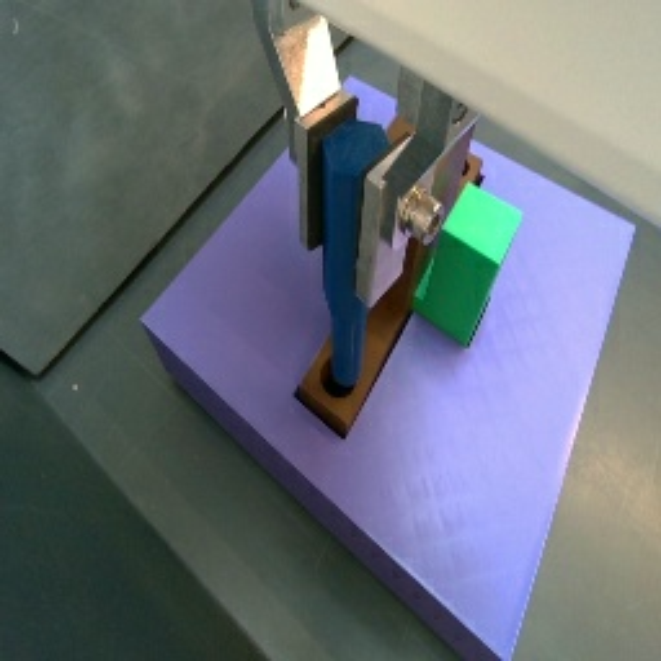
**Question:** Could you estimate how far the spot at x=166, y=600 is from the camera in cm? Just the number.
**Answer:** 19.5

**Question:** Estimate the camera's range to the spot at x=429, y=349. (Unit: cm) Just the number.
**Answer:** 22.9

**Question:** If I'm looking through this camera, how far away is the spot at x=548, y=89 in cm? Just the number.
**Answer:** 6.2

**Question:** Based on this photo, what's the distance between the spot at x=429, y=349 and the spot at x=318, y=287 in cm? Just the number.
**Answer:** 7.2

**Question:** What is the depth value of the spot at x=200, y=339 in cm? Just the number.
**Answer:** 23.4

